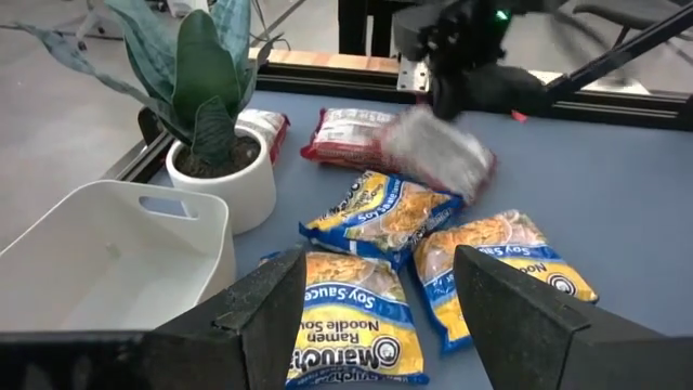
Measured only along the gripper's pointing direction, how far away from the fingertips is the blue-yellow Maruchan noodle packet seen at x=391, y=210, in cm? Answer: 21.9cm
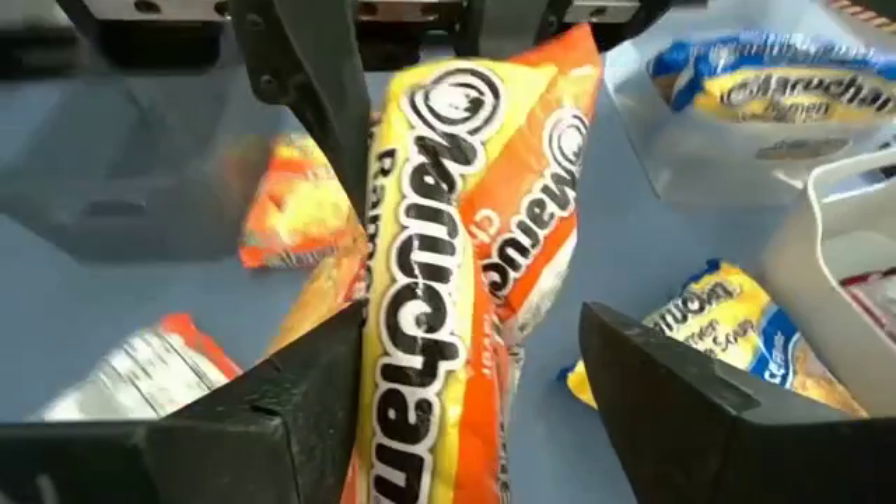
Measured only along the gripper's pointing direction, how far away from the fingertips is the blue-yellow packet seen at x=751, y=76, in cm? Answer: 16.4cm
